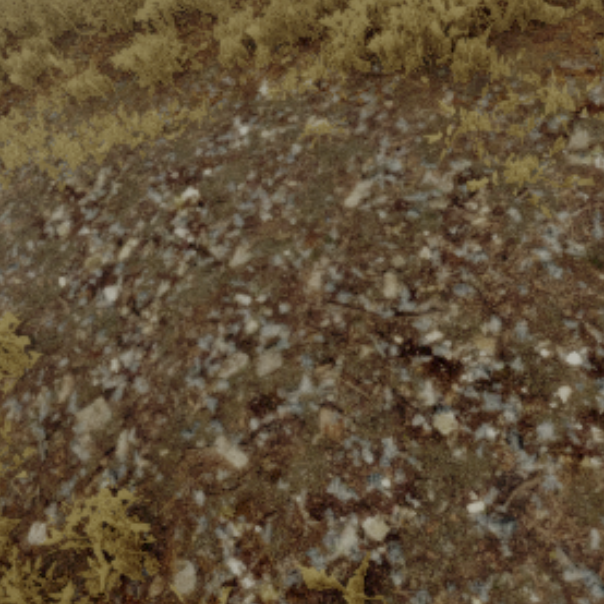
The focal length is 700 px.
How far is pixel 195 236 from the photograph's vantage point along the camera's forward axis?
217 inches

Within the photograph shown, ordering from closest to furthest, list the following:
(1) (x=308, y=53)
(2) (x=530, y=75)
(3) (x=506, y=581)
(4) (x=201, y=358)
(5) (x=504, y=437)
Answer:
1. (3) (x=506, y=581)
2. (5) (x=504, y=437)
3. (4) (x=201, y=358)
4. (2) (x=530, y=75)
5. (1) (x=308, y=53)

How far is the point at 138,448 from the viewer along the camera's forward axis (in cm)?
482

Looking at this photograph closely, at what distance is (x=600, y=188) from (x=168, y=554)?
364 centimetres

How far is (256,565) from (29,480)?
5.78 ft

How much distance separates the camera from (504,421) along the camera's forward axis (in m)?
4.38

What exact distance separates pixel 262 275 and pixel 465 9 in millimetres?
2580

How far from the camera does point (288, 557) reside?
4310mm

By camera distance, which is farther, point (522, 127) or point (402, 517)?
point (522, 127)

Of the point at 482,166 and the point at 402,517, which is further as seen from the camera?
the point at 482,166

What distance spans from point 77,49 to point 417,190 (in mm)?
4207

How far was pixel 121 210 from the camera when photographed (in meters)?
5.83

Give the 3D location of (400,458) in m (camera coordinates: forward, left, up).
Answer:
(4.41, -0.54, -0.89)

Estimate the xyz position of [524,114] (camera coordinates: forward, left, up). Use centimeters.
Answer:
(528, -160, 140)

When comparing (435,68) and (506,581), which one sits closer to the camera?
(506,581)

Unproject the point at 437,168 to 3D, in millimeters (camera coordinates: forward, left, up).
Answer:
(5254, -963, 1004)

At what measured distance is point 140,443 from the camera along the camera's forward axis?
4833 mm

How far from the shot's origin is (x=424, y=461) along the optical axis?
4378mm

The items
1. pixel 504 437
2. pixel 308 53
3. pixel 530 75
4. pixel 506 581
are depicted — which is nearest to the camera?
pixel 506 581

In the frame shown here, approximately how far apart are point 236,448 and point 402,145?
2574 millimetres

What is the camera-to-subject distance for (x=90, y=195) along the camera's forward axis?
6.01 metres

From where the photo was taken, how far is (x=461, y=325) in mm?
4688

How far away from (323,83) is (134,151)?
1803 millimetres
